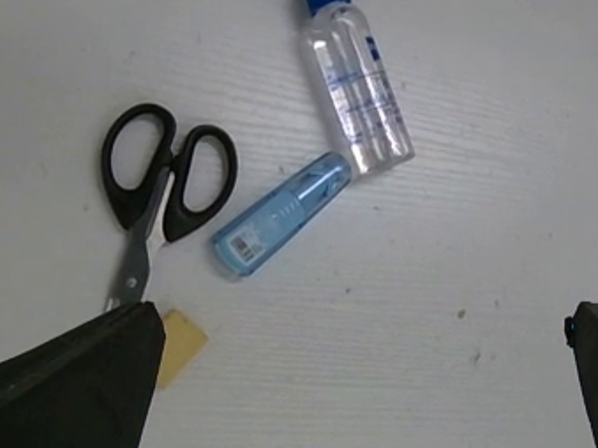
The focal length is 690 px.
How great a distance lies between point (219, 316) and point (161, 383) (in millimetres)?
43

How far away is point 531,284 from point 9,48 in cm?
30.5

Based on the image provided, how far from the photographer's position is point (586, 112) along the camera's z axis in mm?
430

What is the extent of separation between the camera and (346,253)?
375 mm

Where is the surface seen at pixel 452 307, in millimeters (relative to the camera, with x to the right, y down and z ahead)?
(88, 48, 388)

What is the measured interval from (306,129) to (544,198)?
0.16 metres

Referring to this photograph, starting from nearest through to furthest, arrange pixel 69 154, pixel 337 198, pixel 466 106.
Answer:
pixel 69 154 → pixel 337 198 → pixel 466 106

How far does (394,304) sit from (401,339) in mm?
20

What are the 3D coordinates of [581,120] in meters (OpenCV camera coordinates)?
(0.182, -0.067, 0.427)

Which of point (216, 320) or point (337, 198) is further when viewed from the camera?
point (337, 198)

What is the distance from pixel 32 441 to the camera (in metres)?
0.10

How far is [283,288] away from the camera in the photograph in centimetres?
36.4

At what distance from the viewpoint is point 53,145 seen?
13.45 inches

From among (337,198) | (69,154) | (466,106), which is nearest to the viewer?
(69,154)

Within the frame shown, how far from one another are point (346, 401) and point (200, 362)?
80 mm

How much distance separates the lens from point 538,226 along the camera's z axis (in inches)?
16.14

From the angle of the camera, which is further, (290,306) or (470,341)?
(470,341)

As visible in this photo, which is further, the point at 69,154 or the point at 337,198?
the point at 337,198

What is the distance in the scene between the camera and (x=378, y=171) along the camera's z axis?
1.260 feet

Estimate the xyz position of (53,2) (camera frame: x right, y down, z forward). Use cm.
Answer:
(-11.6, -10.6, 34.9)

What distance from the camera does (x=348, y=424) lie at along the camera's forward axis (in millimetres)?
364

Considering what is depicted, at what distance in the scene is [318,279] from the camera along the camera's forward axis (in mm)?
369
